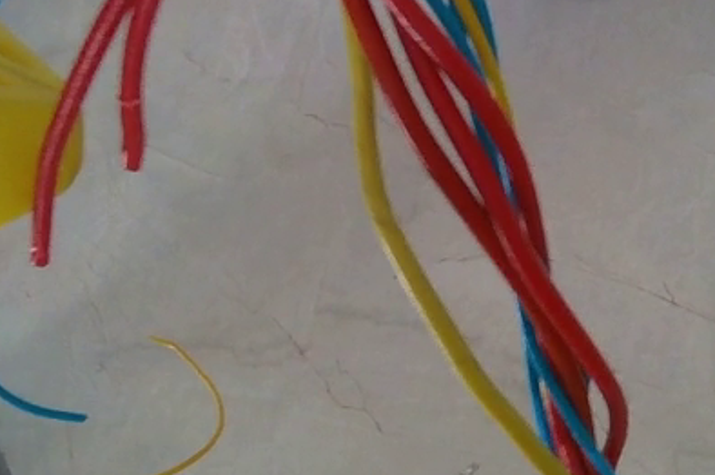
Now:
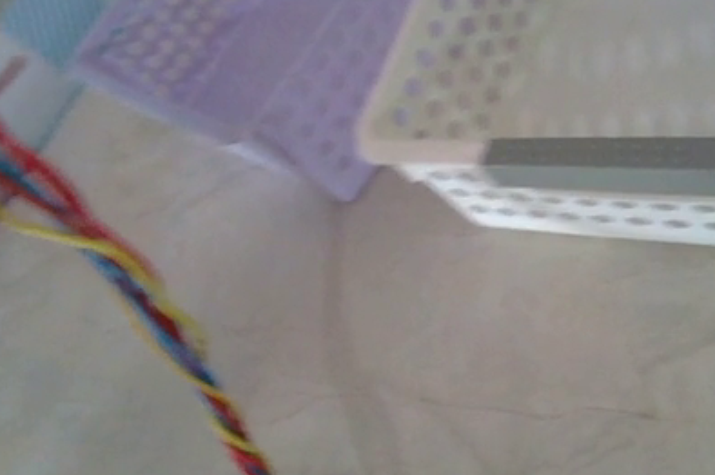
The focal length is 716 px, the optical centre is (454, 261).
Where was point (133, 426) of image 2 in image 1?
[245, 209]
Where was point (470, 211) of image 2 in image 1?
out of view
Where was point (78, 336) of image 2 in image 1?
[181, 75]
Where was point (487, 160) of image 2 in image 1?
out of view
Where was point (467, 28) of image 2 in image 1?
out of view
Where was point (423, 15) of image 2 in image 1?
out of view
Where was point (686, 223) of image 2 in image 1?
out of view
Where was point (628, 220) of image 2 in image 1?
out of view
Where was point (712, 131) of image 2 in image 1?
out of view
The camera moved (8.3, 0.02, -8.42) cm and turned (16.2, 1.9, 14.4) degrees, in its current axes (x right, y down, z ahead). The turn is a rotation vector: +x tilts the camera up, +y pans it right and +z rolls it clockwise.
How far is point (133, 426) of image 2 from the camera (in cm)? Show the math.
Match in image 1: (245, 209)
Lens distortion: small
With the camera's turn undone = (245, 209) rotated by (-16.2, -1.9, -14.4) degrees = (232, 472)
Disparity in x = 232 - 133 = 99 px
Pixels from centre = 232 - 454 = -222 px
Depth = (focal length · move right - pixels from centre · move ahead) / disparity = (716 · 8.3 - (-222) · (-8.42)) / 99 = (5942.8 - 1869.24) / 99 = 4073.56 / 99 = 41.1 cm
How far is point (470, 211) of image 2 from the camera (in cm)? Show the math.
Match in image 1: out of view, so can't triangulate
Estimated depth ≈ 31.8 cm
